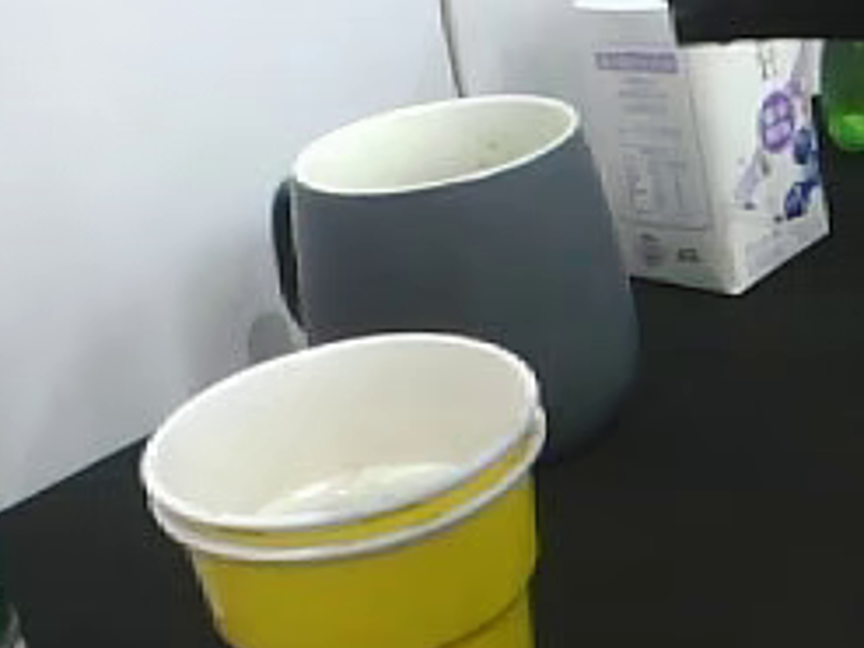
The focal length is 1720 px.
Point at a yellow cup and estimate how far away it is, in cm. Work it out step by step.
Location: (365, 593)
Endpoints: (206, 605), (532, 608)
Size in the image = sqrt((532 - 206)^2 + (608 - 605)^2) = 326 px
Real size: about 5.8 cm
Distance from the camera = focal length * real size / size in the image = 1720 * 5.8 / 326 = 30.6 cm
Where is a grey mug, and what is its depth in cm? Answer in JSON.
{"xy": [452, 239], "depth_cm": 43.7}
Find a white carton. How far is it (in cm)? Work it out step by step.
Location: (697, 85)
Endpoints: (584, 103), (816, 69)
Size in the image = sqrt((816 - 584)^2 + (103 - 69)^2) = 234 px
Real size: about 7.6 cm
Distance from the camera = focal length * real size / size in the image = 1720 * 7.6 / 234 = 55.9 cm
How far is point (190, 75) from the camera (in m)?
0.520
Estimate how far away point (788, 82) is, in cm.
55.1
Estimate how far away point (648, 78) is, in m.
0.538
